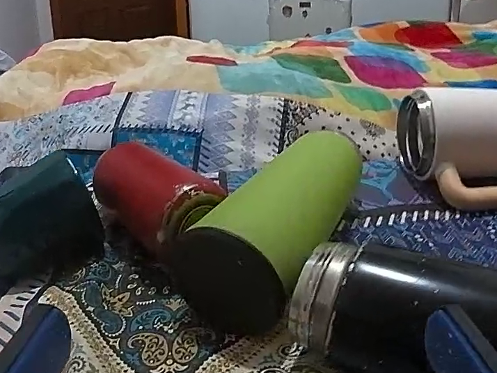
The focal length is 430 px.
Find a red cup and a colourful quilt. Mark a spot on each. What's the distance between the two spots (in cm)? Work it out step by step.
Red cup: at (151, 190), depth ≈ 26.3 cm
Colourful quilt: at (388, 65), depth ≈ 85.0 cm
Offset in the image plane ≈ 44.0 cm
Depth offset = 85.0 − 26.3 = 58.7 cm
Total distance = √(offset in the image plane² + depth offset²) = √(44.0² + 58.7²) = 73.4 cm
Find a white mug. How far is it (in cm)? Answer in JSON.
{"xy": [478, 141], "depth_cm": 32.5}
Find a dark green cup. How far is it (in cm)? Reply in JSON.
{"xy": [33, 218], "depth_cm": 24.9}
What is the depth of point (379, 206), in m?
0.336
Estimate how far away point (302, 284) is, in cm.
17.5
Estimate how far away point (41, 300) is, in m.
0.230
